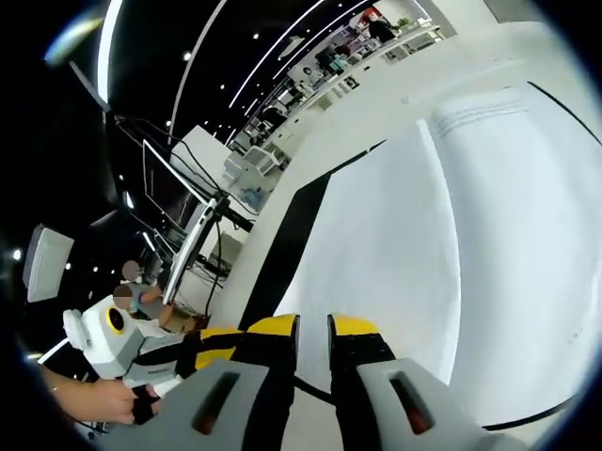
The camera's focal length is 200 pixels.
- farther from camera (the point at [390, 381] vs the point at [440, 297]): The point at [440, 297]
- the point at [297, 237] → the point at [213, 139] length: 477.9 cm
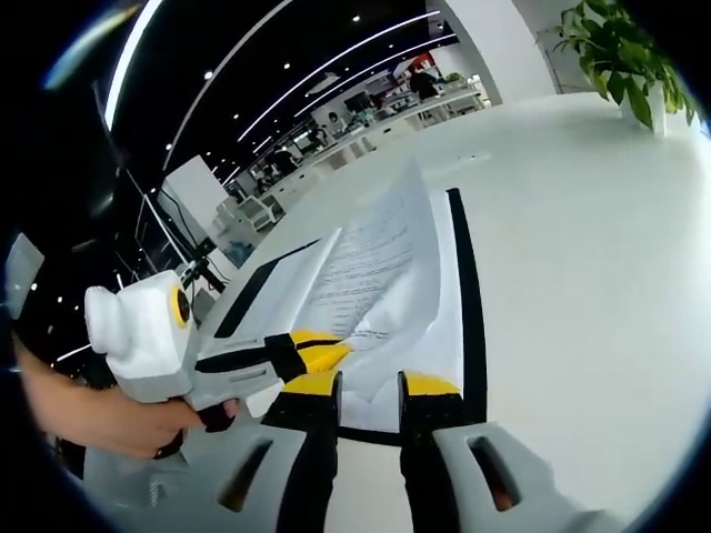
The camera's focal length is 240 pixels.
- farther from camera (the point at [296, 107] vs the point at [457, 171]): The point at [296, 107]
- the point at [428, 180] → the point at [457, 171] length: 5.6 cm
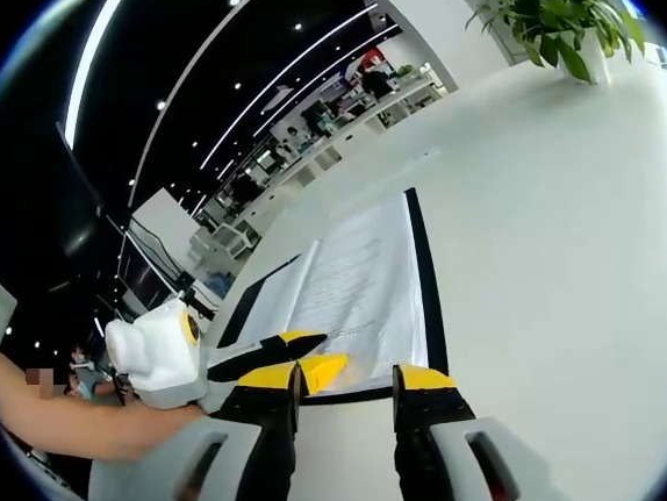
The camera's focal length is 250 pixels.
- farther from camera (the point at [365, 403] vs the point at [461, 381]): The point at [365, 403]
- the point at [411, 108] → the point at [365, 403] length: 454.9 cm
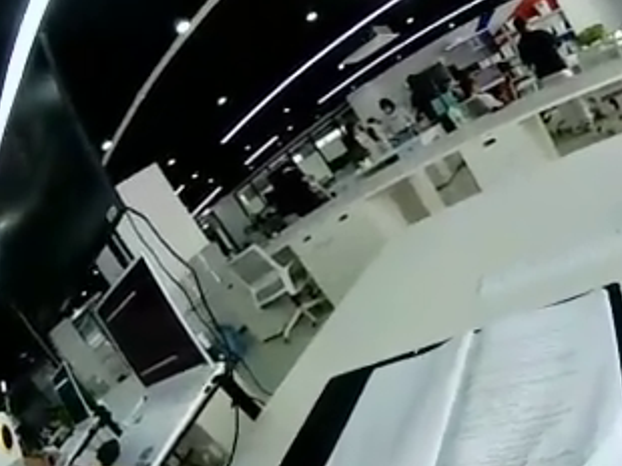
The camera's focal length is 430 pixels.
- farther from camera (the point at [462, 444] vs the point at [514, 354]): The point at [514, 354]
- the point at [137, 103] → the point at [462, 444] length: 398.7 cm
